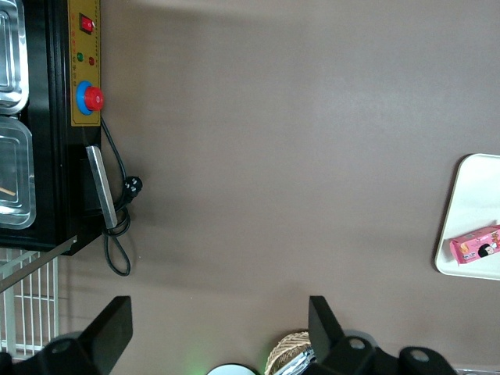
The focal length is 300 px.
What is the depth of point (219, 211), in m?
0.62
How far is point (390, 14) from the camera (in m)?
0.53
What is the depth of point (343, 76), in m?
0.56
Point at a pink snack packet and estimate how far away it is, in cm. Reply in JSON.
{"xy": [478, 244], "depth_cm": 58.5}
